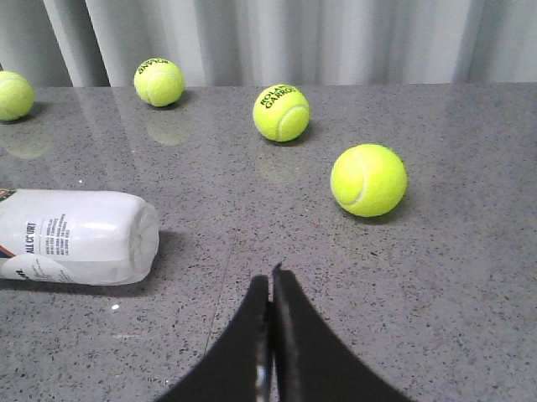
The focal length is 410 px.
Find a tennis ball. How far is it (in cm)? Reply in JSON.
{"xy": [367, 177], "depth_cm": 34.9}
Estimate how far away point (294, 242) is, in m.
0.365
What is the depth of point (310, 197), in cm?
41.6
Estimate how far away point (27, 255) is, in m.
0.304
